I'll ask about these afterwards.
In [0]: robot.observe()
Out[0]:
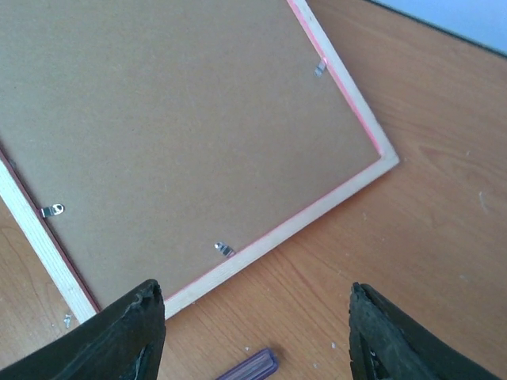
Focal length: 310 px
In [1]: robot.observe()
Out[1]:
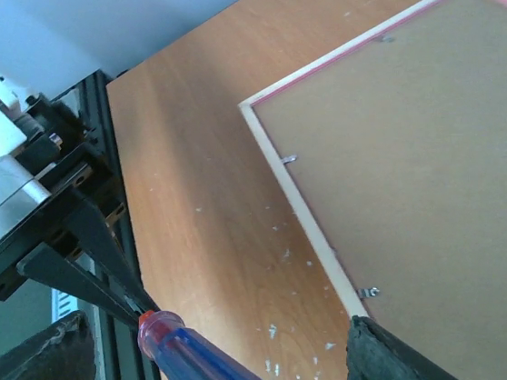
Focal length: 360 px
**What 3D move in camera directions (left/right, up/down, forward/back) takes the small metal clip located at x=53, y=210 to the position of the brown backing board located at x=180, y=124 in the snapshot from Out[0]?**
99mm right, 79mm up and 37mm forward

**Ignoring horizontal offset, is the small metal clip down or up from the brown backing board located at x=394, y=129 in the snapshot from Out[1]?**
Down

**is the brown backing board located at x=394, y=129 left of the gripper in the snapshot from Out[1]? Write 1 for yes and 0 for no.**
0

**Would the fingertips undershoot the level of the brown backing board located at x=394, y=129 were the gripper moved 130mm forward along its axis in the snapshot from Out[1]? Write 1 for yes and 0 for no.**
1

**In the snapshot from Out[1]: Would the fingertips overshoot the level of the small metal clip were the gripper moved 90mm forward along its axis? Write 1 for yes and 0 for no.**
0

